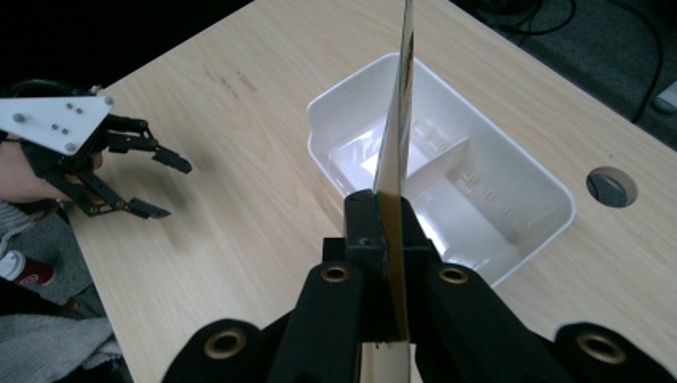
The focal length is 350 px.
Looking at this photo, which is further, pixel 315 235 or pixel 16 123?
pixel 315 235

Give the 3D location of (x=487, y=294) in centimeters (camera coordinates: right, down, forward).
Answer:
(2.8, 1.9, 6.4)

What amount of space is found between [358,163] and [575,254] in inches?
9.62

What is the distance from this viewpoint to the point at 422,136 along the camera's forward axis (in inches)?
16.19

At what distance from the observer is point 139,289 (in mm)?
385

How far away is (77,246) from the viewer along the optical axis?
3.718ft

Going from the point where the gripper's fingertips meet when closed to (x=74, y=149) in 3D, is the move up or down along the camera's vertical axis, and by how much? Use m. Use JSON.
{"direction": "up", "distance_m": 0.042}

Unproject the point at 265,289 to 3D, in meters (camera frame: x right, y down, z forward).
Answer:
(-0.076, 0.104, 0.367)

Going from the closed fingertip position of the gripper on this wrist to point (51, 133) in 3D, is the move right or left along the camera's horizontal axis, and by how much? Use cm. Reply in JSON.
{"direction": "left", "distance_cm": 24.1}

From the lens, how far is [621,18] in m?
1.290

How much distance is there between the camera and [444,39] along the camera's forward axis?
0.481 m

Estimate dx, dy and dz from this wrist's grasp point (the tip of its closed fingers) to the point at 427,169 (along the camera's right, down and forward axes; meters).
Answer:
(0.080, -0.028, 0.233)

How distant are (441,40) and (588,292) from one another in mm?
356

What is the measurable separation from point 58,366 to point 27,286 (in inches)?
35.90

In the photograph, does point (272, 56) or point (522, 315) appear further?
point (272, 56)

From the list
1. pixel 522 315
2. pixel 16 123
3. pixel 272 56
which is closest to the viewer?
pixel 16 123

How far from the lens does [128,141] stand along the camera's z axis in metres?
0.356

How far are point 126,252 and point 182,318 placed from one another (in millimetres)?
111

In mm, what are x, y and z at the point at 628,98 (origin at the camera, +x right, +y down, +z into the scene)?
(974, -313, 1156)

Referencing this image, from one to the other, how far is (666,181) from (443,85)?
10.37 inches

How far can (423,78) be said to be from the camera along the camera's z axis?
359 mm

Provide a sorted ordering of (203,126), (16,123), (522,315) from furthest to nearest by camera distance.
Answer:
1. (203,126)
2. (522,315)
3. (16,123)

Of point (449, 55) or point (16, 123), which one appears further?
point (449, 55)

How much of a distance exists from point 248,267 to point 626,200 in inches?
16.36

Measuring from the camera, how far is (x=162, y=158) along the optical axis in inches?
14.74

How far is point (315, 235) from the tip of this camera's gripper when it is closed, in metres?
0.278

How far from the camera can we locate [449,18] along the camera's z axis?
496 mm
